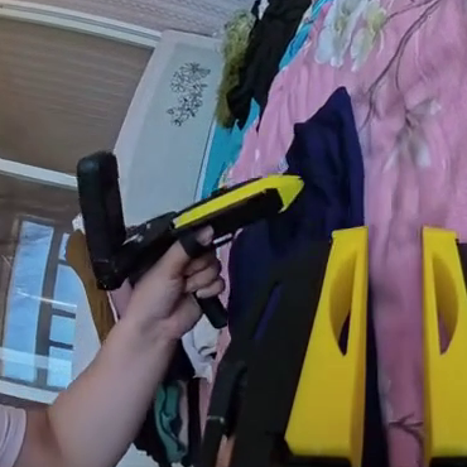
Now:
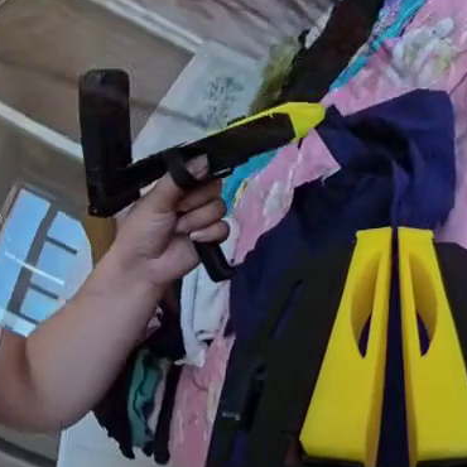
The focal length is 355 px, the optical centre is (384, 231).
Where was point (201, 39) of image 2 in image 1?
[159, 32]
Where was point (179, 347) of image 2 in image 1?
[189, 367]
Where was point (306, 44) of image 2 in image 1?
[258, 16]
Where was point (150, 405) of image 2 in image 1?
[178, 422]
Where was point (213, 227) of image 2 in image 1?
moved
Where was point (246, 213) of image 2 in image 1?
hidden
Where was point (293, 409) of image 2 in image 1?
on the gripper
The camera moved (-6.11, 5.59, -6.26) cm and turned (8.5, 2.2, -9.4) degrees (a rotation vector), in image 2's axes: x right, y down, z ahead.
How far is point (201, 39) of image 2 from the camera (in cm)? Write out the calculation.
In image 1: (159, 32)
Lens distortion: too large to triangulate
Depth ≈ 176.9 cm
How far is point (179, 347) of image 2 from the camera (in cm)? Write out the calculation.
In image 1: (189, 367)
Lens distortion: too large to triangulate
Depth ≈ 68.0 cm
